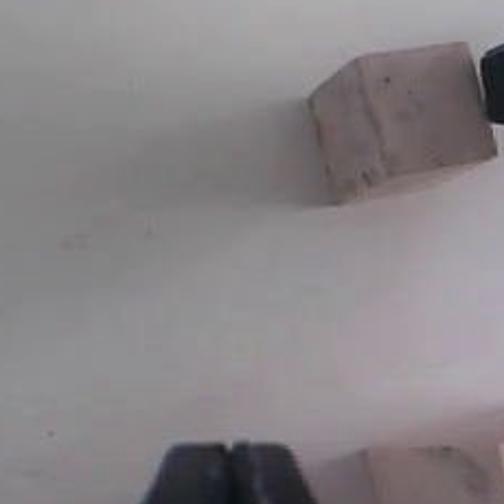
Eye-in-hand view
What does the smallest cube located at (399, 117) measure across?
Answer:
5.3 cm
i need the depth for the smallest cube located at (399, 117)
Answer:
32.8 cm
